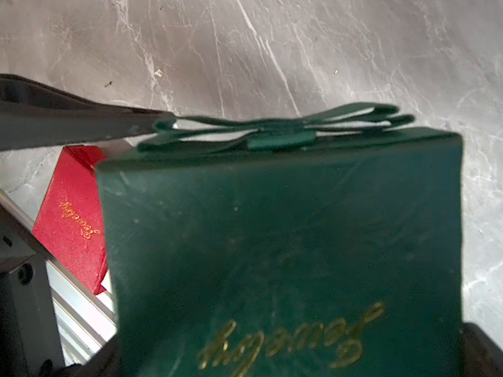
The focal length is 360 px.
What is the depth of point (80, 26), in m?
0.33
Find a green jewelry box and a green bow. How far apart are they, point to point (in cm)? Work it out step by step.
Green jewelry box: pixel (284, 237), depth ≈ 8.1 cm
Green bow: pixel (255, 139), depth ≈ 8.3 cm
Difference across the image ≈ 2.2 cm
Depth difference = 8.3 − 8.1 = 0.2 cm
Distance = √(difference across the image² + depth difference²) = √(2.2² + 0.2²) = 2.2 cm
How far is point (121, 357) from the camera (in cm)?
8.2
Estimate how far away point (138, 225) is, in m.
0.08
